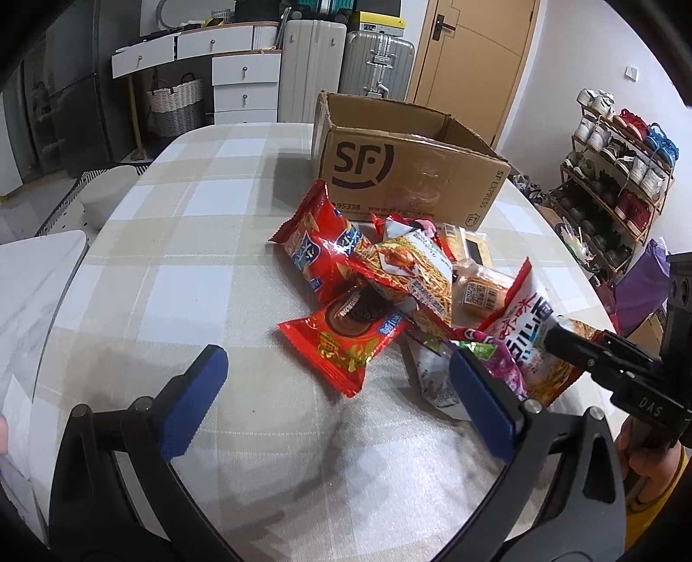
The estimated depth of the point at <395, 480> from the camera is 5 inches.
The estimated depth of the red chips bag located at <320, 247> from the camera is 8 inches.
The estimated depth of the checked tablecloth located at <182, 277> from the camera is 9 inches.
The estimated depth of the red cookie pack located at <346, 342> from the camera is 6 inches.
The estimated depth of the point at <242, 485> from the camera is 5 inches.
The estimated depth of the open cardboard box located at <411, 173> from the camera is 10 inches.
